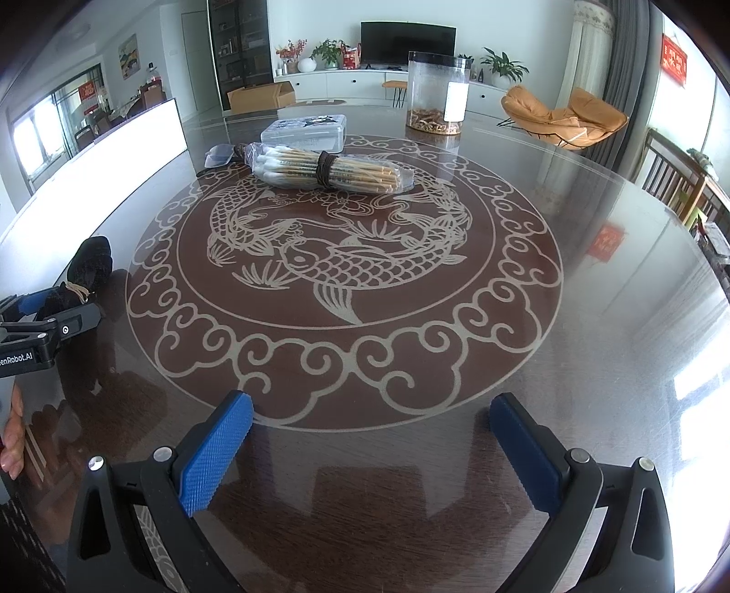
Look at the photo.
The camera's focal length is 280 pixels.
Input: Depth reading at pixel x=593, y=338? Tell me briefly.
Output: About 13 centimeters.
Input: How far from the camera would you say pixel x=286, y=528 is? Tell me briefly.
Output: It's roughly 8 centimeters from the lens.
Input: Now find how far pixel x=263, y=348 is from pixel x=431, y=212. Tell me briefly.
Output: 15 centimeters
Input: Say the depth of pixel x=431, y=212. Tell me briefly.
Output: I'd say 20 centimeters.
Input: distance pixel x=385, y=531 and pixel x=593, y=338
Tell me briefly.
Output: It's about 16 centimeters.
